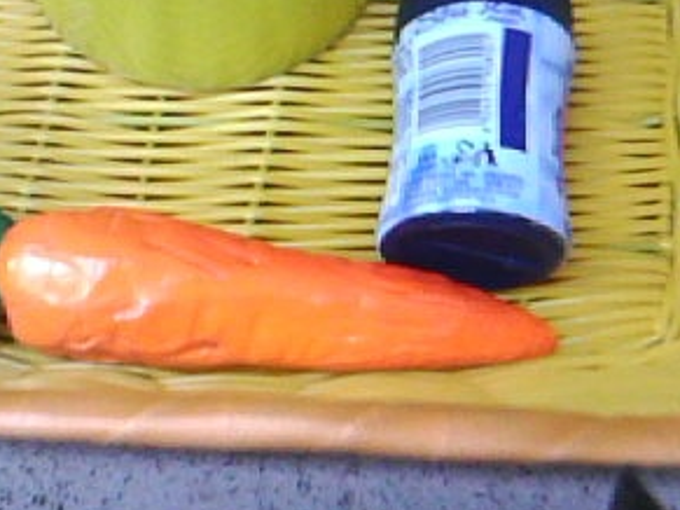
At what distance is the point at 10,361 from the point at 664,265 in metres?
0.175

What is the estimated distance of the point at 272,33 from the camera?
0.322 m

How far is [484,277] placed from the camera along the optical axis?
0.297 m

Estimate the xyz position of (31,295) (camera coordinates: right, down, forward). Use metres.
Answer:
(-0.074, 0.010, 0.271)

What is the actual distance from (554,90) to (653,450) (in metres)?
0.098

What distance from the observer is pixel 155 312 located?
0.271m

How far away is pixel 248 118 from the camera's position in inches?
13.33

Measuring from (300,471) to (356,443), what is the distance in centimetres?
6.7

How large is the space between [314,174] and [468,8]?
0.212 ft

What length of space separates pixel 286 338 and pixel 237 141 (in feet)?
0.261

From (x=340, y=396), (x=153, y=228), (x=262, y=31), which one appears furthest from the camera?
(x=262, y=31)

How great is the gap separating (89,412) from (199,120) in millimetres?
127

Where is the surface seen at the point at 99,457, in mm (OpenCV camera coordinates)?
(-64, 53, 299)

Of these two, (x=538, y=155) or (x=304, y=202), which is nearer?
(x=538, y=155)

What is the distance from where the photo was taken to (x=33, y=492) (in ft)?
0.968

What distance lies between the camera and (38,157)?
1.075 feet

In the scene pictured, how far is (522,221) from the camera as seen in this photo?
0.903ft

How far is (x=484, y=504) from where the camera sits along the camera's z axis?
29.9cm

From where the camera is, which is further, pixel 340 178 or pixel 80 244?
pixel 340 178

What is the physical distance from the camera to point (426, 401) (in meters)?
0.250

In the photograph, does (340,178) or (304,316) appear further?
(340,178)

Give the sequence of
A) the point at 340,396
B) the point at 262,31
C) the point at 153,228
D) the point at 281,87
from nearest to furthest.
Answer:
1. the point at 340,396
2. the point at 153,228
3. the point at 262,31
4. the point at 281,87

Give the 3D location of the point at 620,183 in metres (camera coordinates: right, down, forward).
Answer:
(0.079, -0.020, 0.332)
